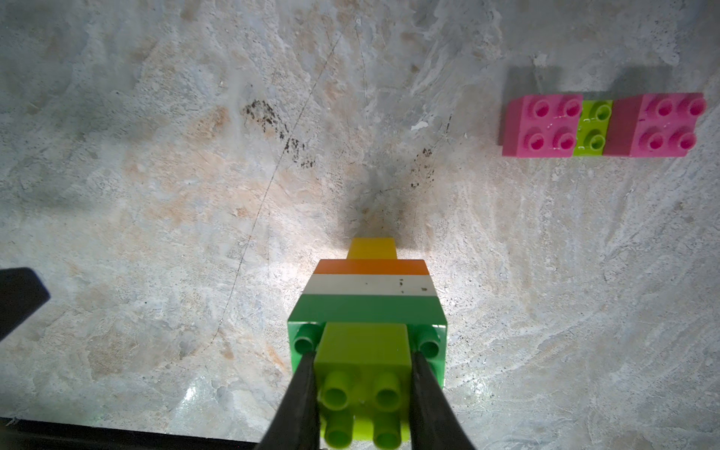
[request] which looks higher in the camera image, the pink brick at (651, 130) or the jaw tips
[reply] the pink brick at (651, 130)
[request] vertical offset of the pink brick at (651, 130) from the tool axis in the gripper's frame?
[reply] 67 millimeters up
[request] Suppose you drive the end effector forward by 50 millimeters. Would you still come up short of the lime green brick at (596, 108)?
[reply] yes
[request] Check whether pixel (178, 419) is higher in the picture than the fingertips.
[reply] no
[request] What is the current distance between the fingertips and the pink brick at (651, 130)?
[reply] approx. 194 millimeters
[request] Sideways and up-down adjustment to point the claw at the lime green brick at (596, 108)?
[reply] 139 millimeters right, 77 millimeters up
